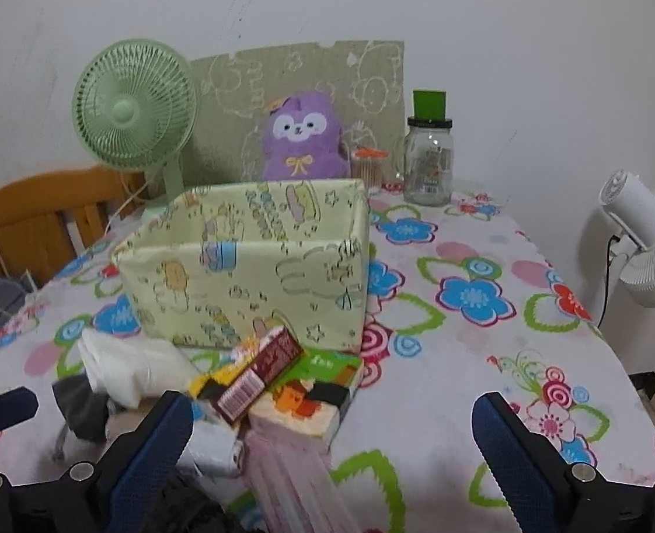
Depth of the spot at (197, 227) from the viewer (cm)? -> Somewhere near 38.2 centimeters.
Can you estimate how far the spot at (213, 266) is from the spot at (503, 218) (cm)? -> I get 45.2 centimeters.
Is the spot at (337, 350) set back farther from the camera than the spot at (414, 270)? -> no
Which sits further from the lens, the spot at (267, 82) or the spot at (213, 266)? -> My answer is the spot at (267, 82).
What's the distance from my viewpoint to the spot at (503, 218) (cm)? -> It's about 51.4 centimeters away.
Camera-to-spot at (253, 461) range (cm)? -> Its depth is about 19.1 centimeters.
